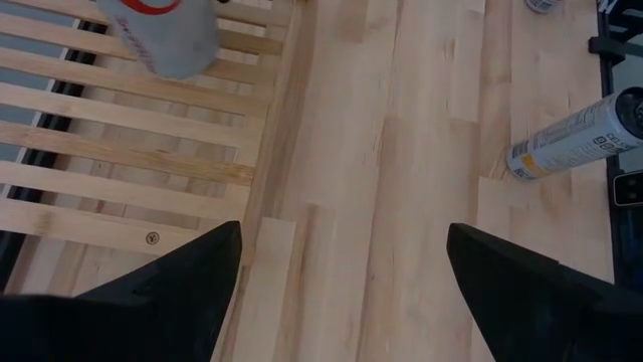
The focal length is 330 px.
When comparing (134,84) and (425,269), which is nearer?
(134,84)

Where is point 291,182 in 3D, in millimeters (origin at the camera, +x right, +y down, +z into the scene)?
(-40, -2, 408)

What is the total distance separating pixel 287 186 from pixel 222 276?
0.320 m

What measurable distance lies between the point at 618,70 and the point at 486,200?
0.331m

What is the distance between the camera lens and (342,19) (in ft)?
1.552

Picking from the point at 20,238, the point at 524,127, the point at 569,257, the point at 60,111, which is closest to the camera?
the point at 60,111

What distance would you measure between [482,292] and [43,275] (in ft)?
1.449

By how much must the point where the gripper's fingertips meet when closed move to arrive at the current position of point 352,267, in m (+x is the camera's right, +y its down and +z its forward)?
(0.024, 0.082, 0.283)

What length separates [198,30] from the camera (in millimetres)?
211

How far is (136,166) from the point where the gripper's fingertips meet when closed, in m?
0.185

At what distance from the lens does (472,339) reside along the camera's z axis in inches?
15.34

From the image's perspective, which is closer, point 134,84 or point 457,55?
point 134,84

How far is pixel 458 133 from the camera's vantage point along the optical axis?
452 mm

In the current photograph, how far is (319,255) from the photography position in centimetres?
39.1

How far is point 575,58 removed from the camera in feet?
1.668

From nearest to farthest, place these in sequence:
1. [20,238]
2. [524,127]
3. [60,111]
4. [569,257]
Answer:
1. [60,111]
2. [20,238]
3. [569,257]
4. [524,127]

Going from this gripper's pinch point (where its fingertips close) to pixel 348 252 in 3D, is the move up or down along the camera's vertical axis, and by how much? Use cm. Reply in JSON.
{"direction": "down", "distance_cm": 6.5}

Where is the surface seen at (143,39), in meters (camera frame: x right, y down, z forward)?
(-0.109, -0.087, 0.195)

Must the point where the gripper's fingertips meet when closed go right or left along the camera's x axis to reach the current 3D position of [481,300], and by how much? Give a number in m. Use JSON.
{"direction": "right", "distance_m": 0.034}

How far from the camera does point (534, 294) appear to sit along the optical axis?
7.1 centimetres

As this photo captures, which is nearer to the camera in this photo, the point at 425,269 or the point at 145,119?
the point at 145,119

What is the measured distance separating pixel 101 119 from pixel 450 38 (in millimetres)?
468

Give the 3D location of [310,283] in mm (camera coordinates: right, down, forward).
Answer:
(-15, 116, 383)

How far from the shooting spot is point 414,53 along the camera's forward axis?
474 mm

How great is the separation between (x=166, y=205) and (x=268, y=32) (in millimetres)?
157

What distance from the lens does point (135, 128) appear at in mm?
231
